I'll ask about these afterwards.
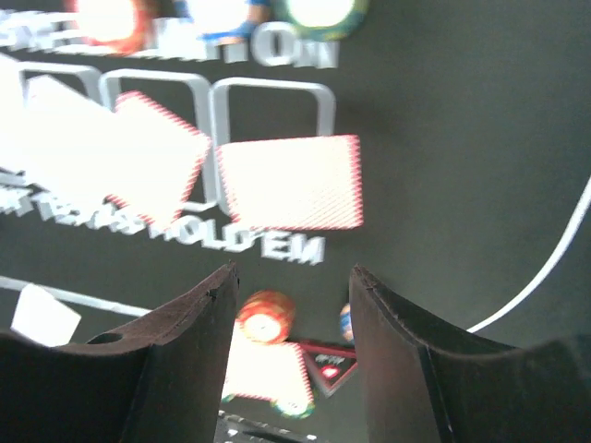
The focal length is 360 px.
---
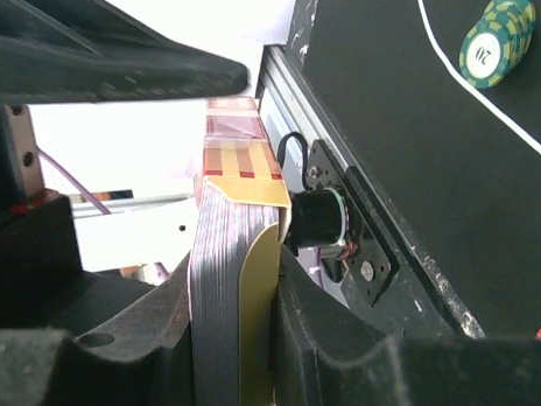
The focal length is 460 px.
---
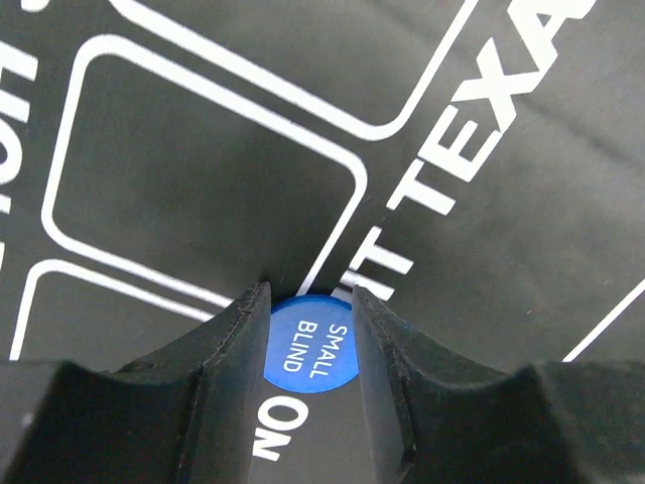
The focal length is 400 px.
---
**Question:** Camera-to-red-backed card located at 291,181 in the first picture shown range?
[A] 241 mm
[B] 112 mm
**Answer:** [A] 241 mm

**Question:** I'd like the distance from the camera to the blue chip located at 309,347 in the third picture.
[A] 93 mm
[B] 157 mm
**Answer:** [B] 157 mm

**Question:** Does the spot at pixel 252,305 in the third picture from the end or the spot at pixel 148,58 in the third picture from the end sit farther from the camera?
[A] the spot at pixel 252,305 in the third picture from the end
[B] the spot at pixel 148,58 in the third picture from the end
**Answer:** [A] the spot at pixel 252,305 in the third picture from the end

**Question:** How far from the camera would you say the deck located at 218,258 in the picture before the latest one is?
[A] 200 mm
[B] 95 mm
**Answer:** [B] 95 mm

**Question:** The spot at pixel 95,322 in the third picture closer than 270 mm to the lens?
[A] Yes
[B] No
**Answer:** [A] Yes

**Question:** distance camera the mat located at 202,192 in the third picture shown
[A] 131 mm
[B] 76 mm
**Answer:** [A] 131 mm

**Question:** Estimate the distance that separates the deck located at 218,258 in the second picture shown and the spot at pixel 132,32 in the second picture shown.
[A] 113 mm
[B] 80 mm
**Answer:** [B] 80 mm

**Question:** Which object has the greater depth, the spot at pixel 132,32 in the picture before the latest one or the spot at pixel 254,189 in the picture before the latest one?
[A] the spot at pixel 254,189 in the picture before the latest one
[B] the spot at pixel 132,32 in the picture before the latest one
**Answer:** [B] the spot at pixel 132,32 in the picture before the latest one

